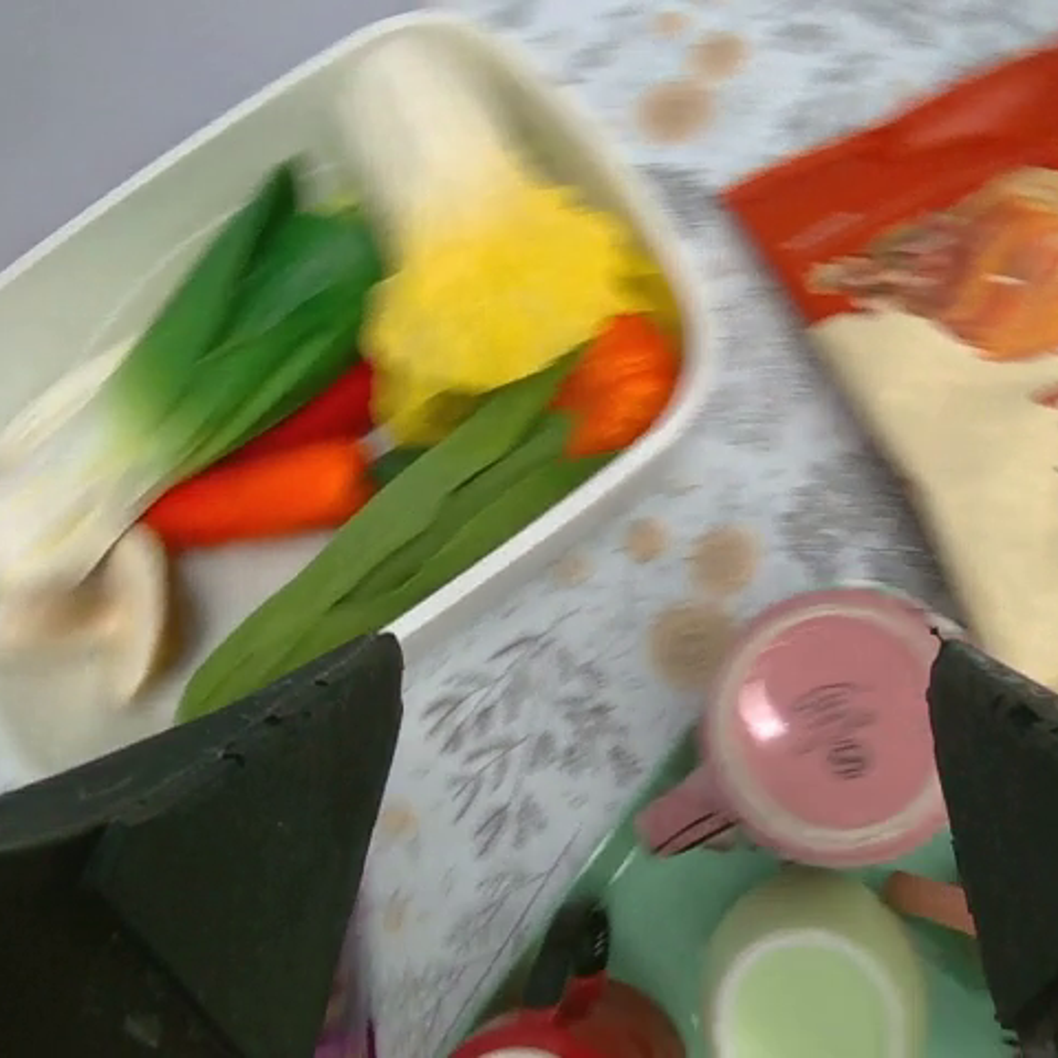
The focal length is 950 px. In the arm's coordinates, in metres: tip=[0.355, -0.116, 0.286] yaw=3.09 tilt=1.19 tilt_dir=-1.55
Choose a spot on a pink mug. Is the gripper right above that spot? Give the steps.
Pink mug: pixel (814, 776)
Spot straight below the gripper: (754, 748)
Offset right in the image ≈ 0.017 m
Offset up in the image ≈ -0.008 m
Image right, in the arm's axes = (cos(yaw), sin(yaw)) = (cos(3.09), sin(3.09)) = (-0.999, 0.052)
Image up, in the arm's axes = (-sin(yaw), cos(yaw)) = (-0.052, -0.999)
Move = offset right × image right + offset up × image up = 0.017 × (-0.999, 0.052) + (-0.008) × (-0.052, -0.999) = (-0.017, 0.009) m
New position = tip + move = (0.355, -0.116) + (-0.017, 0.009) = (0.338, -0.107) m
Length of the move = √((-0.017)² + 0.009²) = 0.019 m
Lined up (within 0.02 m)? 0.019 < 0.02, so yes
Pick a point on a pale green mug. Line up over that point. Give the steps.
Pale green mug: pixel (814, 964)
Spot straight below the gripper: (754, 748)
Offset right in the image ≈ 0.014 m
Offset up in the image ≈ -0.062 m
Image right, in the arm's axes = (cos(yaw), sin(yaw)) = (cos(3.09), sin(3.09)) = (-0.999, 0.052)
Image up, in the arm's axes = (-sin(yaw), cos(yaw)) = (-0.052, -0.999)
Move = offset right × image right + offset up × image up = 0.014 × (-0.999, 0.052) + (-0.062) × (-0.052, -0.999) = (-0.011, 0.063) m
New position = tip + move = (0.355, -0.116) + (-0.011, 0.063) = (0.344, -0.053) m
Length of the move = √((-0.011)² + 0.063²) = 0.064 m
Already lined up (within 0.02 m)? 0.064 ≥ 0.02, so no
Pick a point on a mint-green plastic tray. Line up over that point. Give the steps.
Mint-green plastic tray: pixel (671, 893)
Spot straight below the gripper: (754, 748)
Offset right in the image ≈ -0.048 m
Offset up in the image ≈ -0.048 m
Image right, in the arm's axes = (cos(yaw), sin(yaw)) = (cos(3.09), sin(3.09)) = (-0.999, 0.052)
Image up, in the arm's axes = (-sin(yaw), cos(yaw)) = (-0.052, -0.999)
Move = offset right × image right + offset up × image up = -0.048 × (-0.999, 0.052) + (-0.048) × (-0.052, -0.999) = (0.050, 0.045) m
New position = tip + move = (0.355, -0.116) + (0.050, 0.045) = (0.405, -0.071) m
Length of the move = √(0.050² + 0.045²) = 0.067 m
Already lined up (within 0.02 m)? 0.067 ≥ 0.02, so no
